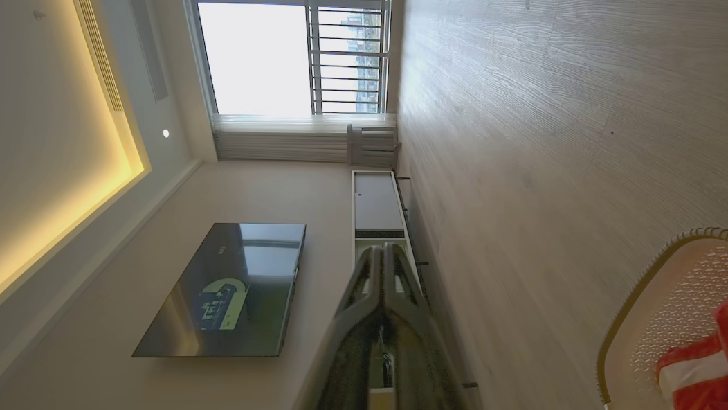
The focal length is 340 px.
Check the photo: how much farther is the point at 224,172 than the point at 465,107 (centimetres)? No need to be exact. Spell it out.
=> two hundred thirty centimetres
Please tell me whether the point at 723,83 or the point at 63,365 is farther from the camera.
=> the point at 63,365
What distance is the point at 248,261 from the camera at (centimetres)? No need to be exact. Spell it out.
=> two hundred thirty-three centimetres
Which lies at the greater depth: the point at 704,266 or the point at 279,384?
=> the point at 279,384
